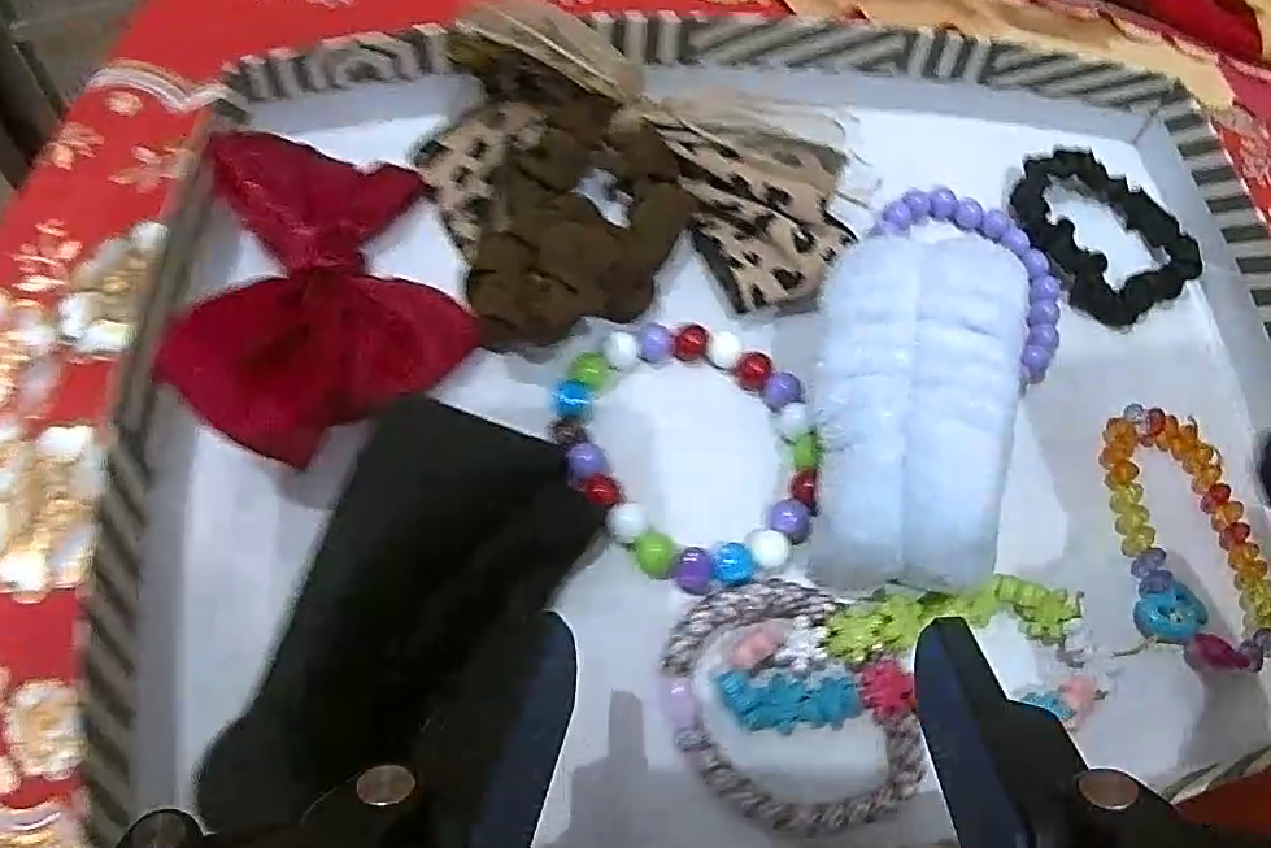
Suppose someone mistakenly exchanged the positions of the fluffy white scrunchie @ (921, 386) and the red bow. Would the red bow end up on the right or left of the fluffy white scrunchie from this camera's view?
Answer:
Right.
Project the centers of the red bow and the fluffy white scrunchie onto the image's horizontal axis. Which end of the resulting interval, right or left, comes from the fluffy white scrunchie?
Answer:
Right.
